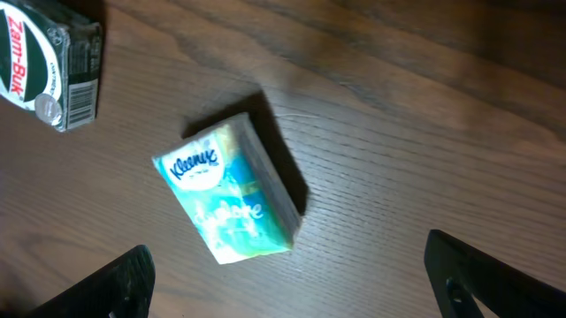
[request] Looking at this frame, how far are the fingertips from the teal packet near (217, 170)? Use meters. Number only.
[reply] 0.058
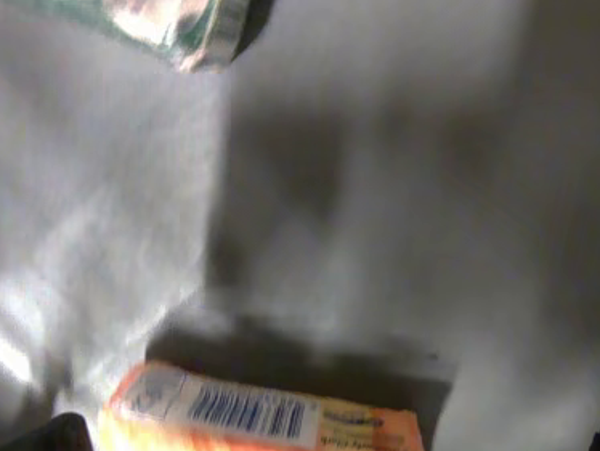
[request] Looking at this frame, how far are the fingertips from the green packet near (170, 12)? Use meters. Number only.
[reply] 0.080
